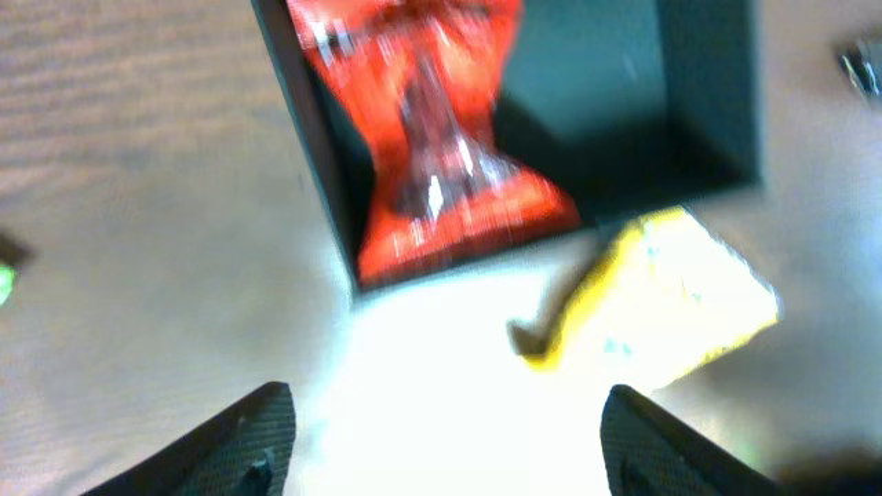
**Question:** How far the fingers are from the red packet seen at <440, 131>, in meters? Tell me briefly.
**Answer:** My estimate: 0.147 meters.

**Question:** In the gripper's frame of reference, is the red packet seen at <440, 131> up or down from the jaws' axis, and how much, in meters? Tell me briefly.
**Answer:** Shift 0.028 meters up.

